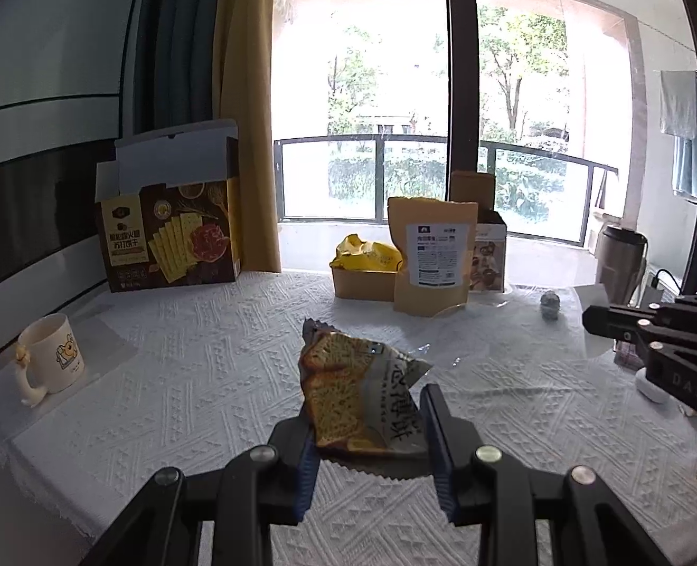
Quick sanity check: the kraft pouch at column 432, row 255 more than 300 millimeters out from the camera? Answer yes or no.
Yes
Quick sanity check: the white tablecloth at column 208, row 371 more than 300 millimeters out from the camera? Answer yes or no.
Yes
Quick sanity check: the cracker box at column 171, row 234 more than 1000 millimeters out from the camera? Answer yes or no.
No
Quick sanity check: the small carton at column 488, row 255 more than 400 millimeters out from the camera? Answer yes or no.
Yes
